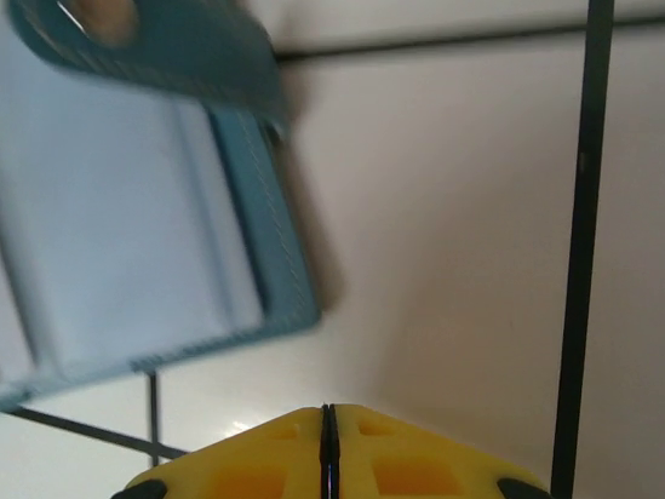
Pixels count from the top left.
Input: how much further is the card holder at <114, 225> than the spot at pixel <287, 217> from the cam
Tell me briefly.
Output: Estimated 0.8 inches.
Input: Farther one, the spot at pixel <67, 394> or the spot at pixel <360, 414>? Tell me briefly.
Output: The spot at pixel <67, 394> is more distant.
Input: From where this photo was taken, how far away is the spot at pixel <215, 93>? Tell me briefly.
Output: About 3.3 inches.
Input: Which of these two is further from the camera: the spot at pixel <23, 246>, the spot at pixel <457, 395>? Tell me briefly.
Output: I'd go with the spot at pixel <23, 246>.
Input: What's the distance from my viewpoint to the spot at pixel <67, 29>? Tell me briefly.
Output: Roughly 2.6 inches.
Input: distance from the card holder at <114, 225> to the spot at pixel <67, 394>? Tell me briefly.
Output: 2.2 inches or so.
